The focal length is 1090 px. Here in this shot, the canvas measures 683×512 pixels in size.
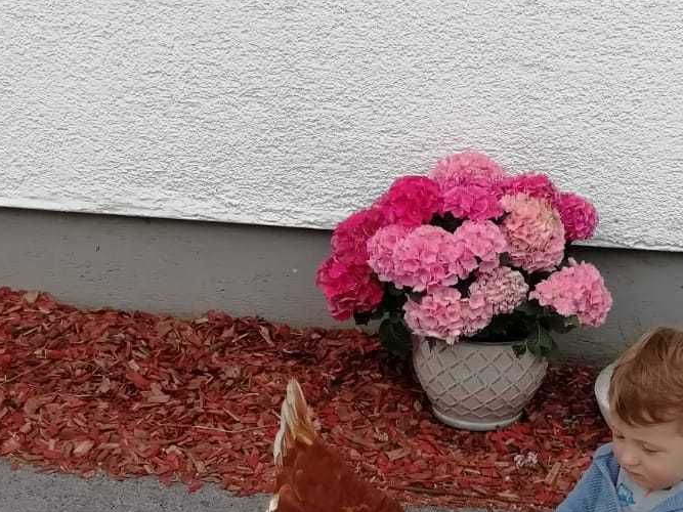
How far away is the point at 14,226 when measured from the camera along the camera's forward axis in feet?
14.4

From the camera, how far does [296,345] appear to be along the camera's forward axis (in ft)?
13.7

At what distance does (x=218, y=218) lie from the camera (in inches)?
164

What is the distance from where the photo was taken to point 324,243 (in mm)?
4163

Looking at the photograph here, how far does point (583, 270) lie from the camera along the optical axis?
3584mm

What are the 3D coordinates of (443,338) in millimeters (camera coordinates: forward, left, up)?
(3480, -329, -264)

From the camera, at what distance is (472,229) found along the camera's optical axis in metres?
3.50

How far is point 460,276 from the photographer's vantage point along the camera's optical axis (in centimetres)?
348

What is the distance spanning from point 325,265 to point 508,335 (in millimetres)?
672

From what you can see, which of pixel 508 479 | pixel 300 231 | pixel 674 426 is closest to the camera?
pixel 674 426

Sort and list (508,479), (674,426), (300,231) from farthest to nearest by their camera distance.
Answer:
(300,231) → (508,479) → (674,426)

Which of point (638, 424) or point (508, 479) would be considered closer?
point (638, 424)

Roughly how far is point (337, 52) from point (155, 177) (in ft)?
2.74

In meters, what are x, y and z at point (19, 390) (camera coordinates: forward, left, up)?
(3.97, 1.10, -0.48)

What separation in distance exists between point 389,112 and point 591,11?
77cm

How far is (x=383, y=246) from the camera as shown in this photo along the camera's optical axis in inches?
140

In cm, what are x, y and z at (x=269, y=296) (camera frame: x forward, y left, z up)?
(428, 27, -16)

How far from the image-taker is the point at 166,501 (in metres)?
3.45

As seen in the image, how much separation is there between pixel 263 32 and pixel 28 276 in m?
1.39

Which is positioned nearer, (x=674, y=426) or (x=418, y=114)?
(x=674, y=426)

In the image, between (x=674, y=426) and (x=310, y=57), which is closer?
(x=674, y=426)

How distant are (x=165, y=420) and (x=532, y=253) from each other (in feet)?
4.54

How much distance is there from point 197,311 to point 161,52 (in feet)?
3.26
